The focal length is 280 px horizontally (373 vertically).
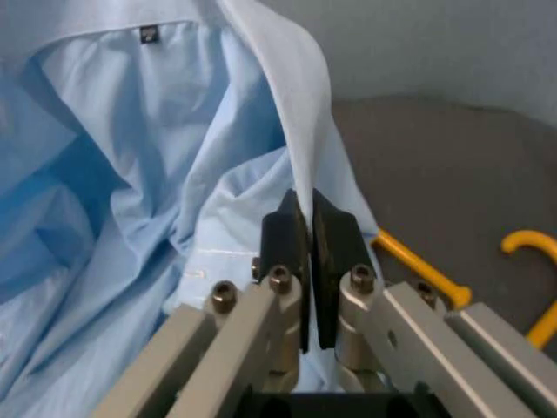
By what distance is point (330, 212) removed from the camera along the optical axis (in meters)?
0.118

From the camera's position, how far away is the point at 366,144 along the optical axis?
376mm

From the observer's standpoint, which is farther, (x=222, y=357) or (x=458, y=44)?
(x=458, y=44)

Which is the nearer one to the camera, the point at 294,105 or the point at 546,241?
the point at 294,105

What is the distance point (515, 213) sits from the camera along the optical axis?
0.984 feet

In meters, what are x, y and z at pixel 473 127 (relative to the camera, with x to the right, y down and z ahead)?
(0.255, -0.080, 0.360)

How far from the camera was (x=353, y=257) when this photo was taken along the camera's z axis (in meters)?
0.099

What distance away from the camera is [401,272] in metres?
0.284

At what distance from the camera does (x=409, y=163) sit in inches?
13.80

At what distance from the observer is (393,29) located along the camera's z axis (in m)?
0.361

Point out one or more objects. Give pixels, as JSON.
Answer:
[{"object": "yellow plastic hanger", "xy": [418, 264]}]

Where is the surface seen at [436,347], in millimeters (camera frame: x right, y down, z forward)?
(36, 23, 63)

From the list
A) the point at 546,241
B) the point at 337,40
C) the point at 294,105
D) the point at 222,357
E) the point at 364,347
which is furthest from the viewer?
the point at 337,40

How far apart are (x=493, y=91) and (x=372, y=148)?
0.181 meters

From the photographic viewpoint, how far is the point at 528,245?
0.280 m

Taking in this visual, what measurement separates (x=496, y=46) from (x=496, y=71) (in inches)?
1.13

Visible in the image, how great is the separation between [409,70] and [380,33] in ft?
0.201

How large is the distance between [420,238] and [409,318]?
0.264m
